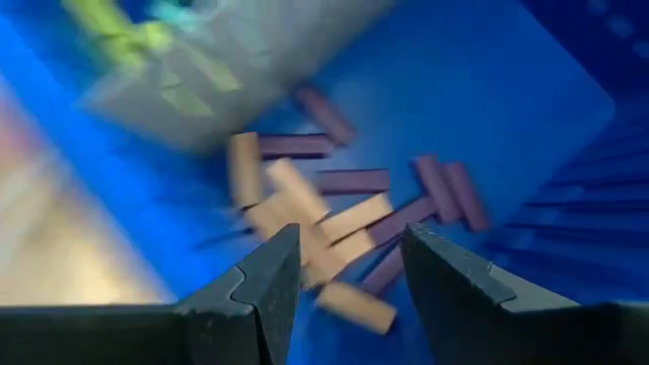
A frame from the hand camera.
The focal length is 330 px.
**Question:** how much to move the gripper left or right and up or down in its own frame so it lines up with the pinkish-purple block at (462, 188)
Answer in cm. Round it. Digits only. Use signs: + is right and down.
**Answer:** (13, 7)

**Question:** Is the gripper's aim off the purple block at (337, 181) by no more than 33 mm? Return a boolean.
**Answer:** False

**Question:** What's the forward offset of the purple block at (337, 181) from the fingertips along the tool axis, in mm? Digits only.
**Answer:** 229

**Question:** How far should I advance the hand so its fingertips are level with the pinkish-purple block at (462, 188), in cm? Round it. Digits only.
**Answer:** 22

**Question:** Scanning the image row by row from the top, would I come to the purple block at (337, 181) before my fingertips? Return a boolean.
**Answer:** True

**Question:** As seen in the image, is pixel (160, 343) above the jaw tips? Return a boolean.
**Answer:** False

